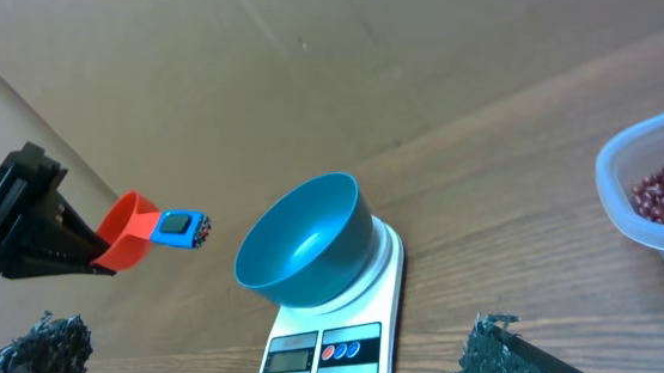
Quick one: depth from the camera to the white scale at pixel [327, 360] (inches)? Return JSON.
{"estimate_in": 14.4}
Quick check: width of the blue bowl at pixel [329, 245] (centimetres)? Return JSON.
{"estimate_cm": 13.7}
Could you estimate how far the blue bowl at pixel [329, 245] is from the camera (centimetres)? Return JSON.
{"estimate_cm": 35.1}
